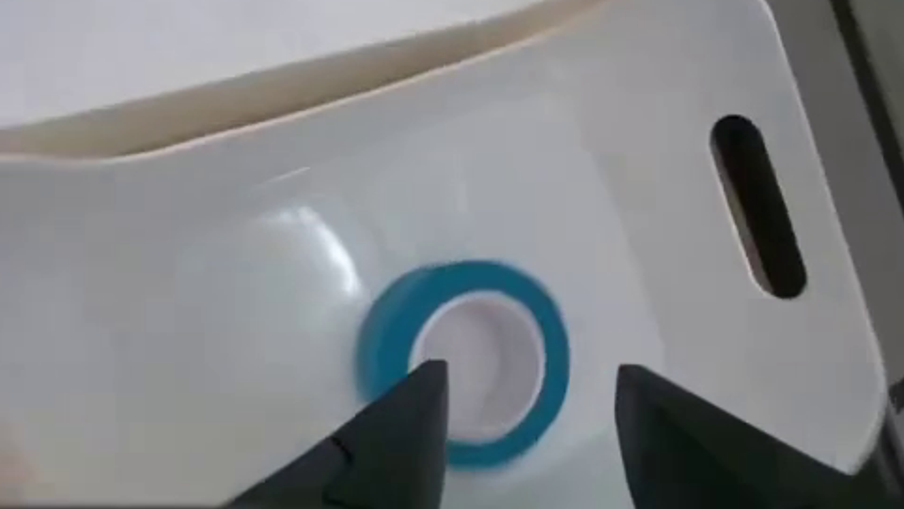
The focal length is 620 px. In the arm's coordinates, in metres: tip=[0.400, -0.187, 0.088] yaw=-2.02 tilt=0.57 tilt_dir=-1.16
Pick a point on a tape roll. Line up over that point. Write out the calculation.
Tape roll: pixel (461, 363)
Spot straight below the gripper: (396, 357)
Error right in the image ≈ 0.013 m
Error up in the image ≈ 0.000 m
Image right, in the arm's axes = (cos(yaw), sin(yaw)) = (cos(-2.02), sin(-2.02)) = (-0.434, -0.901)
Image up, in the arm's axes = (-sin(yaw), cos(yaw)) = (0.901, -0.434)
Move = error right * image right + error up * image up = 0.013 * (-0.434, -0.901) + 0.000 * (0.901, -0.434) = (-0.006, -0.012) m
New position = tip + move = (0.400, -0.187) + (-0.006, -0.012) = (0.394, -0.199) m
Distance to move = sqrt((-0.006)^2 + (-0.012)^2) = 0.013 m
Lined up to begin with (within 0.02 m)? 0.013 < 0.02, so yes
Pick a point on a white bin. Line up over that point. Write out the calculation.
White bin: pixel (121, 299)
Spot straight below the gripper: (396, 357)
Error right in the image ≈ -0.077 m
Error up in the image ≈ 0.017 m
Image right, in the arm's axes = (cos(yaw), sin(yaw)) = (cos(-2.02), sin(-2.02)) = (-0.434, -0.901)
Image up, in the arm's axes = (-sin(yaw), cos(yaw)) = (0.901, -0.434)
Move = error right * image right + error up * image up = -0.077 * (-0.434, -0.901) + 0.017 * (0.901, -0.434) = (0.049, 0.062) m
New position = tip + move = (0.400, -0.187) + (0.049, 0.062) = (0.449, -0.125) m
Distance to move = sqrt(0.049^2 + 0.062^2) = 0.079 m
Lined up to begin with (within 0.02 m)? 0.079 >= 0.02, so no
